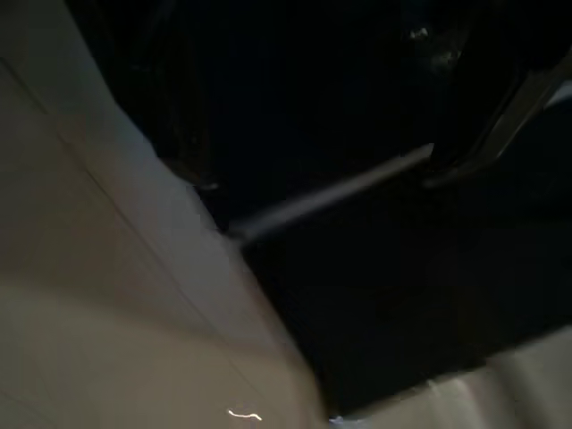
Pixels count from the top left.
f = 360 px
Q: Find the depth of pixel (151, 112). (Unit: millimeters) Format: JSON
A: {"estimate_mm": 68}
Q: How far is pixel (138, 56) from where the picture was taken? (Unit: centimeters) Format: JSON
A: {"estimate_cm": 6.4}
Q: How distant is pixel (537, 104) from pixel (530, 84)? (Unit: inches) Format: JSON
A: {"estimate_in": 0.2}
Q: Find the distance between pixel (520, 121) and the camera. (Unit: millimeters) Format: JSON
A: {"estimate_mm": 71}
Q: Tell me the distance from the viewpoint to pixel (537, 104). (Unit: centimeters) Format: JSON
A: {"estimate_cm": 6.6}
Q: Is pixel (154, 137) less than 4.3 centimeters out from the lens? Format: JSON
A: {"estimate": false}
